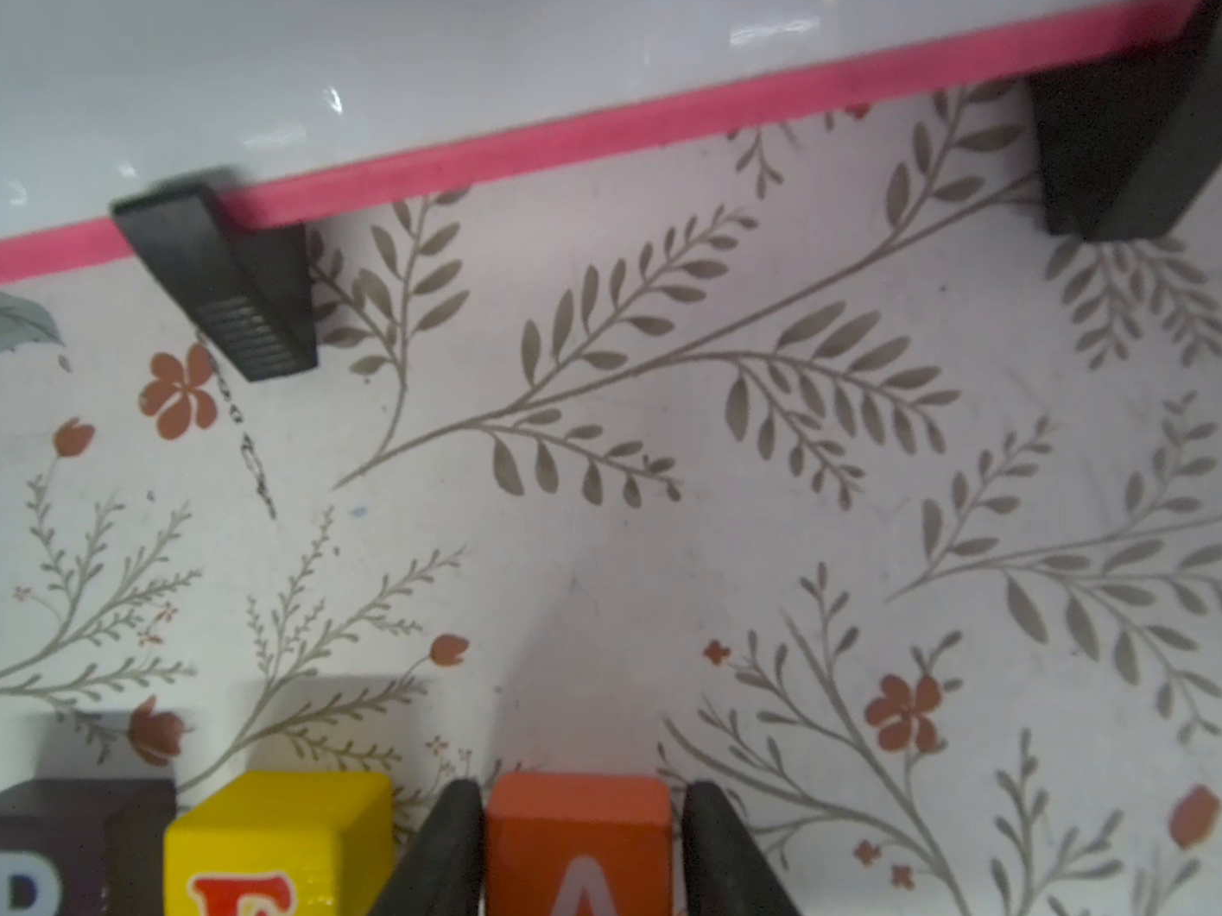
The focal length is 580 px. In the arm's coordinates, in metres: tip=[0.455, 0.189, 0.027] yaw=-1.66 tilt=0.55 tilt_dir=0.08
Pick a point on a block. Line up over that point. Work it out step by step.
Block: at (574, 831)
Going straight down, the gripper lands at: (584, 822)
Gap right in the image ≈ -0.001 m
Gap up in the image ≈ 0.002 m
Image right, in the arm's axes = (cos(yaw), sin(yaw)) = (cos(-1.66), sin(-1.66)) = (-0.089, -0.996)
Image up, in the arm's axes = (-sin(yaw), cos(yaw)) = (0.996, -0.089)
Move = gap right * image right + gap up * image up = -0.001 * (-0.089, -0.996) + 0.002 * (0.996, -0.089) = (0.002, 0.001) m
New position = tip + move = (0.455, 0.189) + (0.002, 0.001) = (0.457, 0.190) m
Length of the move = sqrt(0.002^2 + 0.001^2) = 0.002 m
Already lined up (within 0.02 m)? 0.002 < 0.02, so yes
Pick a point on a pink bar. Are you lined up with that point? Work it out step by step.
Pink bar: at (1092, 33)
Going straight down, the gripper lands at: (584, 822)
Gap right in the image ≈ 0.070 m
Gap up in the image ≈ 0.108 m
Image right, in the arm's axes = (cos(yaw), sin(yaw)) = (cos(-1.66), sin(-1.66)) = (-0.089, -0.996)
Image up, in the arm's axes = (-sin(yaw), cos(yaw)) = (0.996, -0.089)
Move = gap right * image right + gap up * image up = 0.070 * (-0.089, -0.996) + 0.108 * (0.996, -0.089) = (0.101, -0.079) m
New position = tip + move = (0.455, 0.189) + (0.101, -0.079) = (0.556, 0.110) m
Length of the move = sqrt(0.101^2 + (-0.079)^2) = 0.128 m
Lined up (within 0.02 m)? 0.128 >= 0.02, so no
